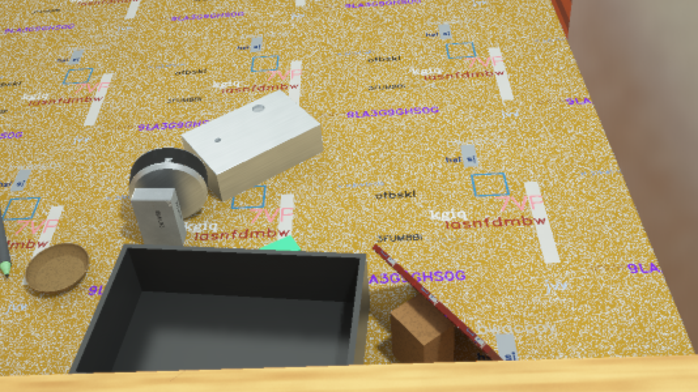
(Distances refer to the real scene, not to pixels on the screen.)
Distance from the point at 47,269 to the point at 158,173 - 0.159 m
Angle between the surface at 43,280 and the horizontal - 2°
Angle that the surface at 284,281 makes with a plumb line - 0°
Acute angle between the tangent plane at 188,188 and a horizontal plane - 90°
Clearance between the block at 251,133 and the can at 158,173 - 0.006 m
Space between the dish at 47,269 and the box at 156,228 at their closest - 0.058 m
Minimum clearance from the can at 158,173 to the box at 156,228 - 0.010 m
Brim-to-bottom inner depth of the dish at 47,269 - 0.011 m
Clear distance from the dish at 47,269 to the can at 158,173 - 0.068 m
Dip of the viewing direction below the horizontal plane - 43°
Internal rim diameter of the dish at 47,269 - 0.066 m
